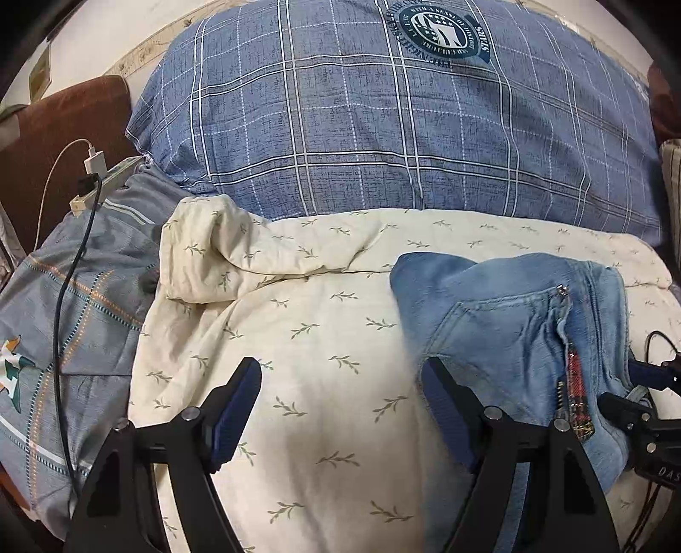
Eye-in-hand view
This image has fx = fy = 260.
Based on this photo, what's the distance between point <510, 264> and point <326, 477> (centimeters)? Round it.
20 cm
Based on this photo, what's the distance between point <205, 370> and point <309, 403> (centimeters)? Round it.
10 cm
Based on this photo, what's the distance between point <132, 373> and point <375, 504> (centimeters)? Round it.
23 cm
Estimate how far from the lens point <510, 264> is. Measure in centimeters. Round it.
17 cm
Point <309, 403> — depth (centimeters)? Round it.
18 cm
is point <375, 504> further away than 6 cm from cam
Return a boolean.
true
